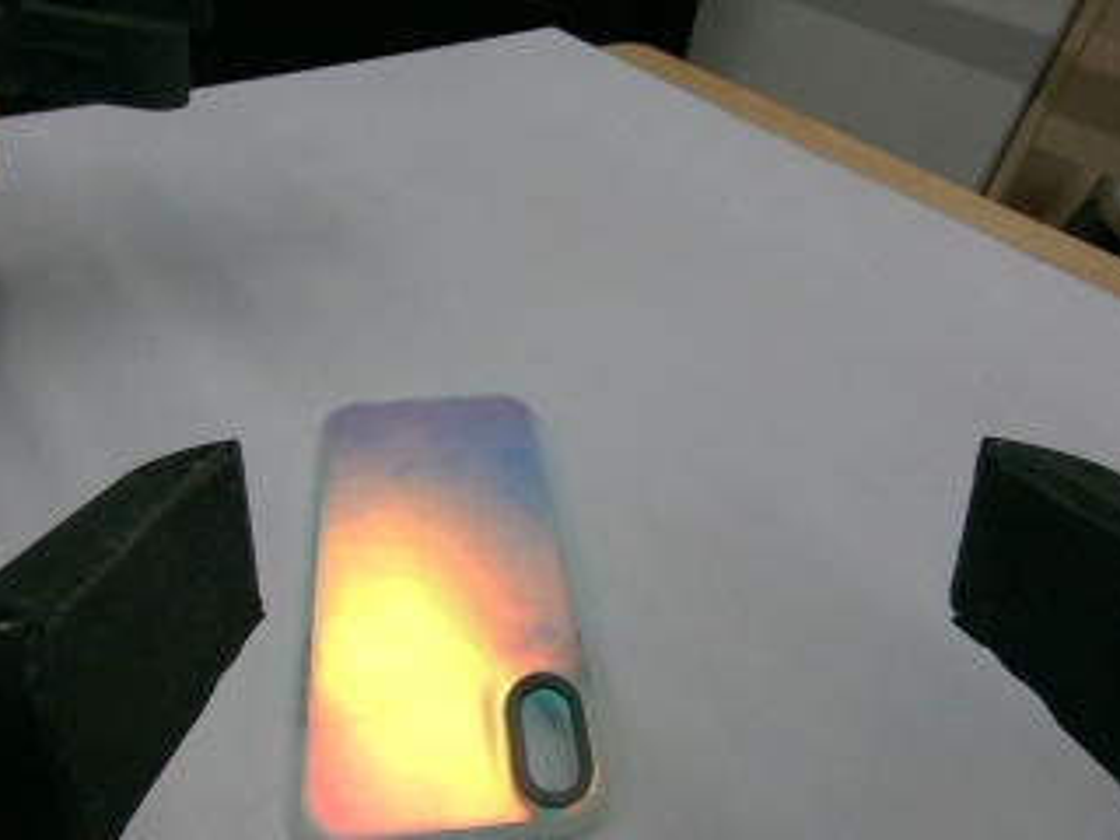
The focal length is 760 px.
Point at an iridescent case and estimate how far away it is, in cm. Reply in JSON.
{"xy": [449, 722], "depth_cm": 19.7}
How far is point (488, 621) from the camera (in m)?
0.220
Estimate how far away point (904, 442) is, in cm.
29.1
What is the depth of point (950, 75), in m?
1.334
